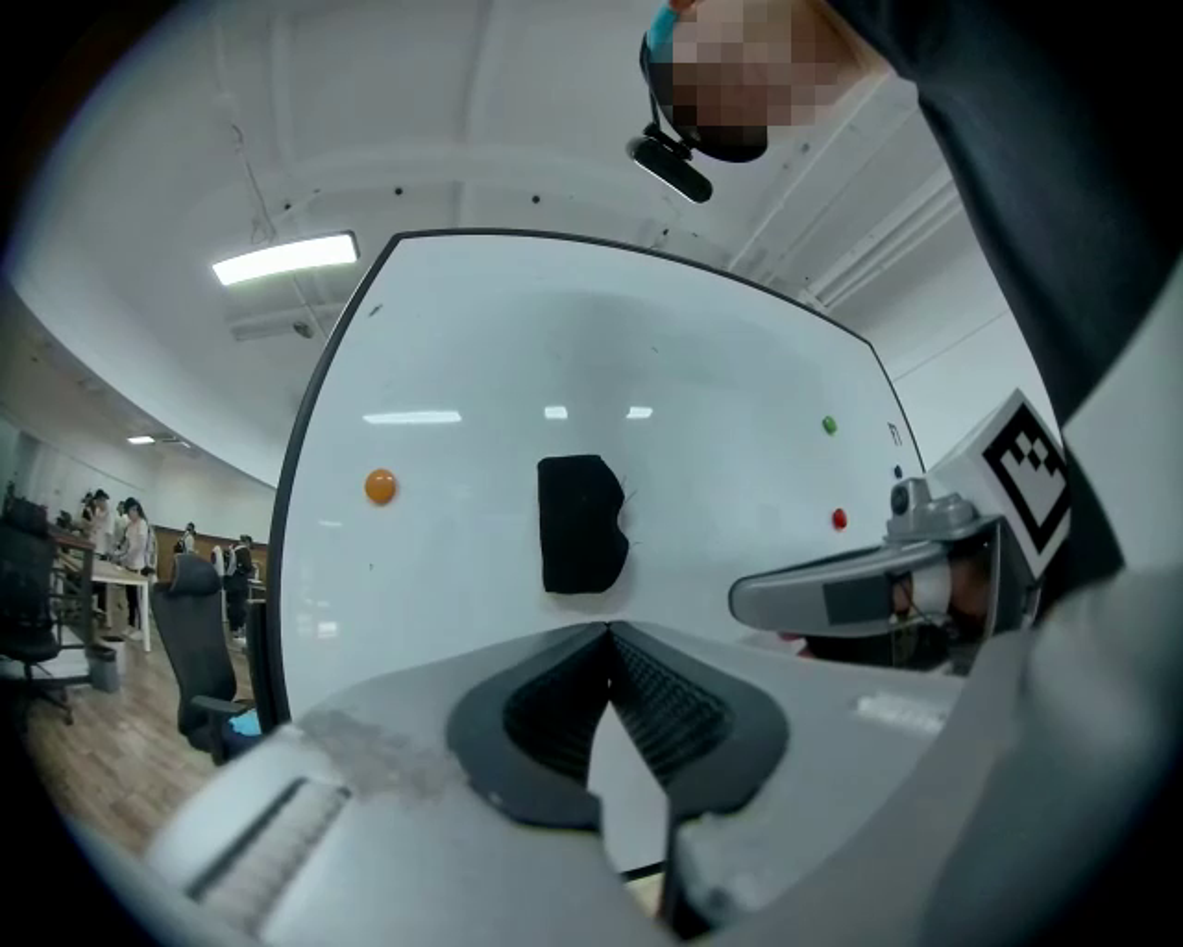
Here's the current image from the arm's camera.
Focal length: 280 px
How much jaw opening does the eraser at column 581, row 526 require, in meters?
I'd say 0.070 meters.
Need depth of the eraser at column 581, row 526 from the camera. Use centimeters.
Approximately 23.7 centimeters.
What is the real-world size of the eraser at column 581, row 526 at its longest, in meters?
I'd guess 0.122 meters.
